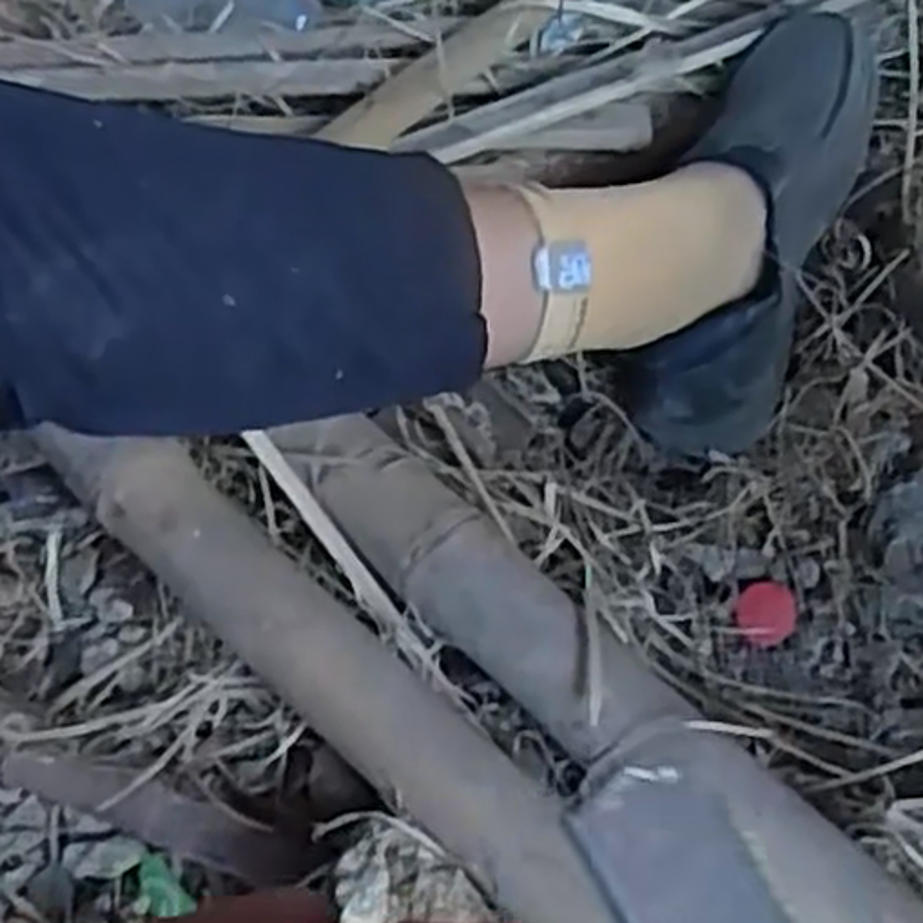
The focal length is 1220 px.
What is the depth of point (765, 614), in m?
0.612
